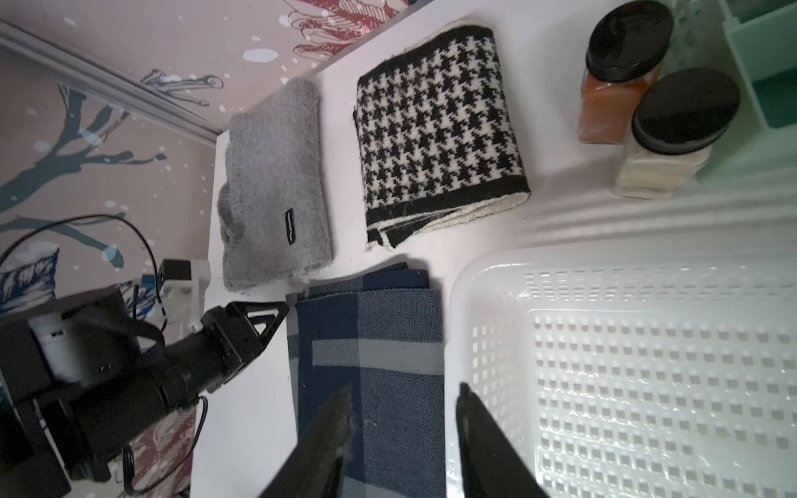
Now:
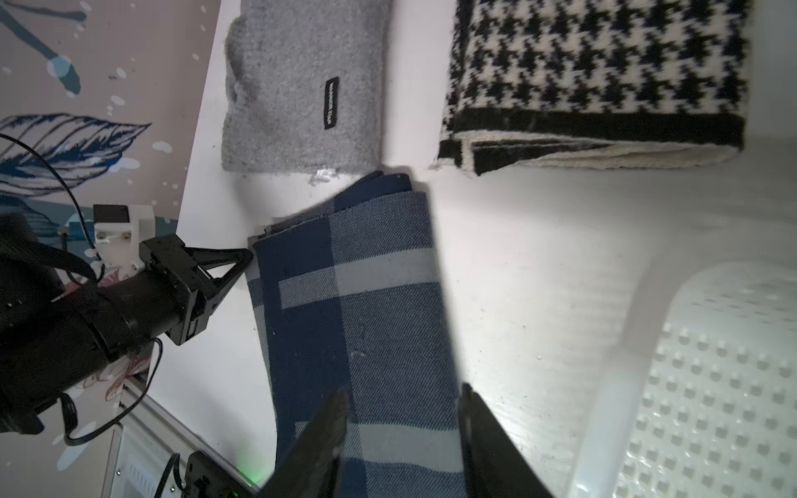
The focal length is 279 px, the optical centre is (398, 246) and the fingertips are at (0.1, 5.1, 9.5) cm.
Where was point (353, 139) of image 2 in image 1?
[308, 247]
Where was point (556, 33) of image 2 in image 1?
[408, 152]
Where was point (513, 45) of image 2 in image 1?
[386, 165]
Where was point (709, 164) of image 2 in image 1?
[523, 202]
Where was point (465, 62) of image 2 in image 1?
[364, 180]
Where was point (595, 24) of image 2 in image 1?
[426, 141]
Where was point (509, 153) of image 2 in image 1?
[404, 229]
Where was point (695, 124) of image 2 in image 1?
[493, 186]
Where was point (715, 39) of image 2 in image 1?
[486, 136]
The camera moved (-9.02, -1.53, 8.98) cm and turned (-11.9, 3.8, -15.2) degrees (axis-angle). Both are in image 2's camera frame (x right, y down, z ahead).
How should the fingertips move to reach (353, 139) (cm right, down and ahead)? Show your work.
In image 1: (308, 247)
Lens distortion: small
With the camera's turn undone = (308, 247) rotated by (11.9, -3.8, 15.2) degrees = (295, 160)
Shift in x = 295 - 353 = -58 px
Pixels from centre = 295 - 398 = -103 px
Depth = (focal length · move right - pixels from centre · move ahead) / shift = (279 · (-9.02) - (-103) · 8.98) / (-58) = (-2516.58 - (-924.94)) / (-58) = -1591.64 / (-58) = 27.4 cm
Right of the camera ≈ -4.5 cm
Down from the camera ≈ -9.8 cm
Offset = (right, down, depth) - fingertips = (-4.5, -9.8, 27.4) - (0.1, 5.1, 9.5) = (-4.6, -14.9, 17.9) cm
Between the fingers? no
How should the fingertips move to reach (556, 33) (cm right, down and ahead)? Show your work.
In image 1: (408, 152)
Lens distortion: small
With the camera's turn undone = (408, 152) rotated by (11.9, -3.8, 15.2) degrees = (424, 87)
Shift in x = 424 - 556 = -132 px
Pixels from centre = 424 - 398 = 26 px
Depth = (focal length · move right - pixels from centre · move ahead) / shift = (279 · (-9.02) - 26 · 8.98) / (-132) = (-2516.58 - 233.48) / (-132) = -2750.06 / (-132) = 20.8 cm
Right of the camera ≈ 11.8 cm
Down from the camera ≈ -14.8 cm
Offset = (right, down, depth) - fingertips = (11.8, -14.8, 20.8) - (0.1, 5.1, 9.5) = (11.7, -19.9, 11.3) cm
Between the fingers? no
